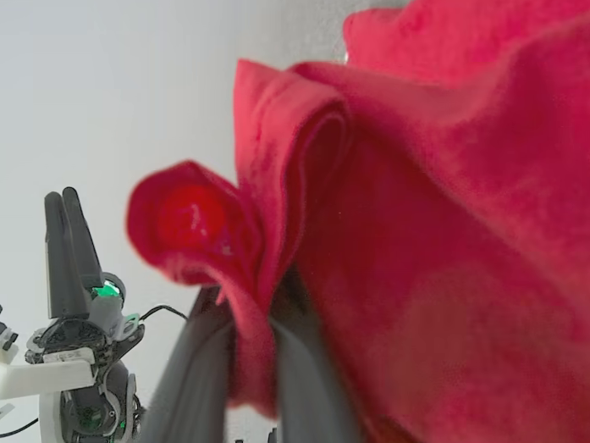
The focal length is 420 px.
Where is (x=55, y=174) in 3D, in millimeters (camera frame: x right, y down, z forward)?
(-499, -100, 811)

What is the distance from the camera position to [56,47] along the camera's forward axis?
31.67 inches

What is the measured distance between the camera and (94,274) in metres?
0.281

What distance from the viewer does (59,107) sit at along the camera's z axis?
0.806m

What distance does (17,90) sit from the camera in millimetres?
782

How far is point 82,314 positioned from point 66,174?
0.655m

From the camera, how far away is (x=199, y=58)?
85.6 cm

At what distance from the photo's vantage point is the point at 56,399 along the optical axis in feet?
0.887

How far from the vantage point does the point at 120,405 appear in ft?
0.955

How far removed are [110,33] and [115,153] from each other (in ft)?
0.849

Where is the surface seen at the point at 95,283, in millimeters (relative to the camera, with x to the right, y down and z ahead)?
(-143, 44, 281)

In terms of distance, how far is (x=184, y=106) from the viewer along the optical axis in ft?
2.792

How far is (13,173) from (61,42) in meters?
0.289

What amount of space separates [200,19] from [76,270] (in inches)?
30.66

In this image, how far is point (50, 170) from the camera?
807 millimetres

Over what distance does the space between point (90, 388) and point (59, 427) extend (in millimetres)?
41

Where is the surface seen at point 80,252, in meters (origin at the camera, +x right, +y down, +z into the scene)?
(-0.150, 0.022, 0.274)

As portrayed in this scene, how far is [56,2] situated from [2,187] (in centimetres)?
39.8
